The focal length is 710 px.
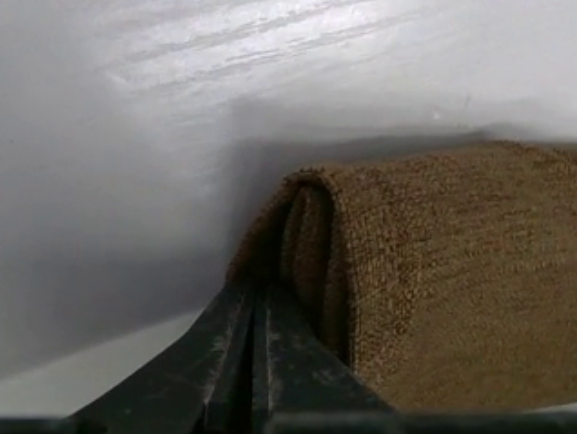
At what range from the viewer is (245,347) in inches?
4.07

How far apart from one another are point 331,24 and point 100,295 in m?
0.07

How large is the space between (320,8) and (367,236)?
0.04 metres

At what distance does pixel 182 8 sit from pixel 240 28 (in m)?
0.01

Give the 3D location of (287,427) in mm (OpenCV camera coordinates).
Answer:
(0, 10, 34)

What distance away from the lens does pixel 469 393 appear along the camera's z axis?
6.16 inches

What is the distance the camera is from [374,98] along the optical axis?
144mm

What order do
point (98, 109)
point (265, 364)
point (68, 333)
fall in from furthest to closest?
point (68, 333) → point (98, 109) → point (265, 364)

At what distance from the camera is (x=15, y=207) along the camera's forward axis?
0.394 ft

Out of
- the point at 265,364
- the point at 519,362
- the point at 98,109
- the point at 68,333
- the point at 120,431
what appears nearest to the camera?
the point at 120,431

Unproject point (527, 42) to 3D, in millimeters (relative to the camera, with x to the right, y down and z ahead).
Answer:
(52, -38, 155)

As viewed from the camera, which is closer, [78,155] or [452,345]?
[78,155]

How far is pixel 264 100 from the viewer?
132 mm

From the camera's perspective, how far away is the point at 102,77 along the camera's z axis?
0.378 feet

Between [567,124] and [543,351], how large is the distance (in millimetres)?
57

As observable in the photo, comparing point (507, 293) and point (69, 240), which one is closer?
point (69, 240)

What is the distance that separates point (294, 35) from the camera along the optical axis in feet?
0.42

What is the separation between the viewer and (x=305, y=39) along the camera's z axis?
12.9 centimetres

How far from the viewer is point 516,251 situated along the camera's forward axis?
148 millimetres

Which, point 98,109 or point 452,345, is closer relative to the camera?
point 98,109

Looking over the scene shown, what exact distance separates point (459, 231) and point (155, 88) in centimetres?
6.5

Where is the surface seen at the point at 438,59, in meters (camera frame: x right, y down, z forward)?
(0.031, -0.033, 0.146)

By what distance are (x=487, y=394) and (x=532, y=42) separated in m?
0.08
